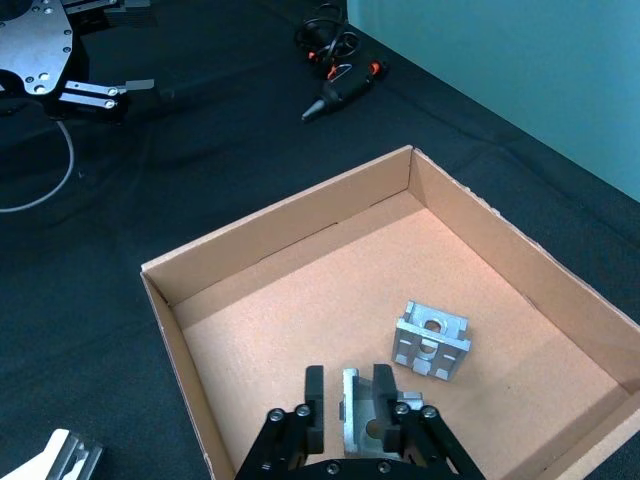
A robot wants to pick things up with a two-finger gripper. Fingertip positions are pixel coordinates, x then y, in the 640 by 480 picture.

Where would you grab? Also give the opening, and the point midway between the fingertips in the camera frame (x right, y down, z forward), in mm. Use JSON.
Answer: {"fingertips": [[358, 335], [495, 387]], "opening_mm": 74, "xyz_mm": [55, 64, 209]}

